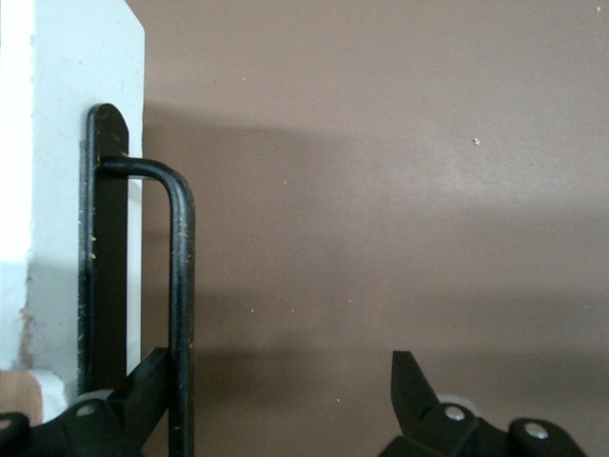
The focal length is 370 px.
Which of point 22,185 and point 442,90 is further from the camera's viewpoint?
point 442,90

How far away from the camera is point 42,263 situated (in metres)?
0.121

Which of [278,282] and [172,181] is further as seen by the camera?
[278,282]

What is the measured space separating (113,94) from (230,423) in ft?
0.834

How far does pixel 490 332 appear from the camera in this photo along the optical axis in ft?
0.986

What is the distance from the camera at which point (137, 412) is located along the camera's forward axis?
0.385 ft

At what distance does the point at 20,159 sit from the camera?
11.6 centimetres

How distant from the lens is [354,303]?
0.979ft

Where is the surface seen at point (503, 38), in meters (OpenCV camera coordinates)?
(0.164, -0.162, 0.304)

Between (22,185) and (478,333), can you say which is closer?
(22,185)

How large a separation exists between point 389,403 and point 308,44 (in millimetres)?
300

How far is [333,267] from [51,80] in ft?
0.720

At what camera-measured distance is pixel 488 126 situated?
0.995 feet

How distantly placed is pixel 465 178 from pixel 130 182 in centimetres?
25.2

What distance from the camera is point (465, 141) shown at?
0.303 m

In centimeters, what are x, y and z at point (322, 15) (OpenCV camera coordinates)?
(1.2, -17.8, 30.1)

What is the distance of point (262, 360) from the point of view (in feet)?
0.973
